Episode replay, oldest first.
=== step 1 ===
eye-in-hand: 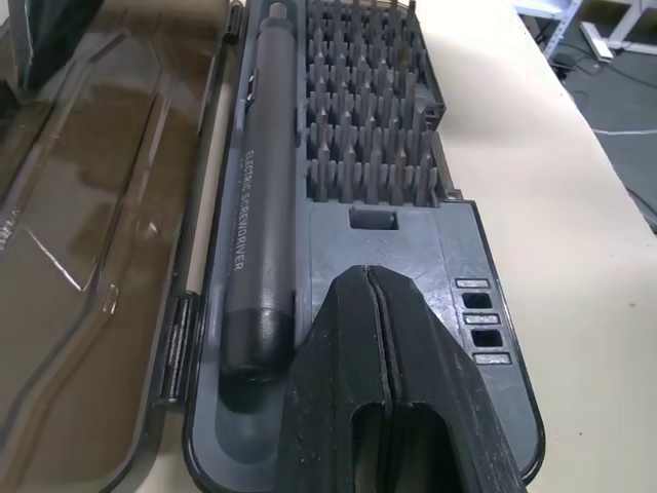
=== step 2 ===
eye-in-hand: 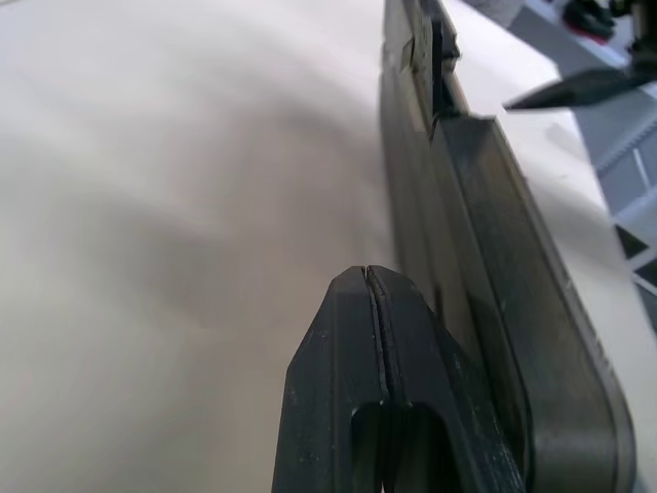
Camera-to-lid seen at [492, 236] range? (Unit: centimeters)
roughly 8 cm
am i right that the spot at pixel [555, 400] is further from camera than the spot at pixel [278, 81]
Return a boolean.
false
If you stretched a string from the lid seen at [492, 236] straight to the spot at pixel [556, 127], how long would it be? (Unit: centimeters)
roughly 41 cm
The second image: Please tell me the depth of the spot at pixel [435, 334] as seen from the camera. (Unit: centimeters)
roughly 7 cm
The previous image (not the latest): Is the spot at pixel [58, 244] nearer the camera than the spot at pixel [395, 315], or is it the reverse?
the spot at pixel [395, 315]
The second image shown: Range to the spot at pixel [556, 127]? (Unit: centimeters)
roughly 42 cm
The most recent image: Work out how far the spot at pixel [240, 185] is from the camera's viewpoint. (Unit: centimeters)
roughly 18 cm
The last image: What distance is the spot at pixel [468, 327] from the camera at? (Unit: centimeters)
roughly 8 cm
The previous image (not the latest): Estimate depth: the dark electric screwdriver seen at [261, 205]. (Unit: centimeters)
roughly 11 cm
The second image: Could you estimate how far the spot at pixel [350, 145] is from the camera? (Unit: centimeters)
roughly 23 cm
